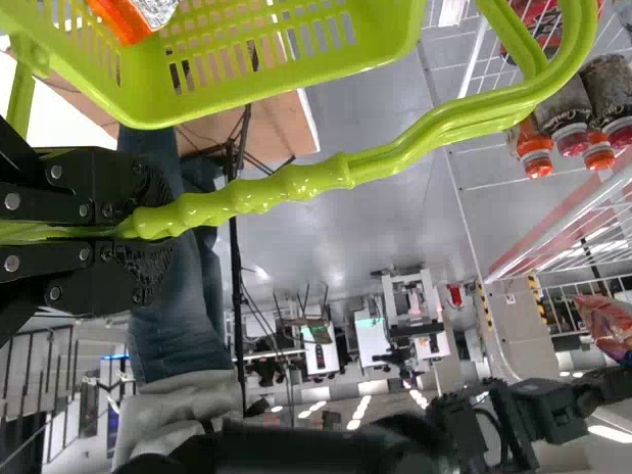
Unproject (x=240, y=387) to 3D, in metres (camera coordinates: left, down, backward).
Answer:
(0.253, 0.504, -1.342)

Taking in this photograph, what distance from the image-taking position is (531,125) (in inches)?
23.52

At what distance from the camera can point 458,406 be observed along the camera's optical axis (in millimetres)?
456

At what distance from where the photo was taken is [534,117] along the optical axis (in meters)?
0.596

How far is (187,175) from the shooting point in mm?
1470

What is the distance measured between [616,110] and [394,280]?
4033 millimetres

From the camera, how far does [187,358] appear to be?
46.79 inches

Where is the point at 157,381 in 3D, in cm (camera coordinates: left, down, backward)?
(45.1, 41.2, -113.6)

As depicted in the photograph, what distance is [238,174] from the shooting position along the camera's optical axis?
1.416m

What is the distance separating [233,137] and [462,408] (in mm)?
1230

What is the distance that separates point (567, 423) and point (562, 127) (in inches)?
15.09

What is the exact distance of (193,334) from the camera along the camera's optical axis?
1.202m

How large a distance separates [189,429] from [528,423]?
0.925 m

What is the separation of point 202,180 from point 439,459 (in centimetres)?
128.6

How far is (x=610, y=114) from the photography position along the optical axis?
0.548 m

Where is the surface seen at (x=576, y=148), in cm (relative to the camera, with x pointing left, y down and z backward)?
(-36.5, -12.4, -55.9)

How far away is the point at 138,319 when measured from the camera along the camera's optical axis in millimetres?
1127

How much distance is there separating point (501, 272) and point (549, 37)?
34.0cm
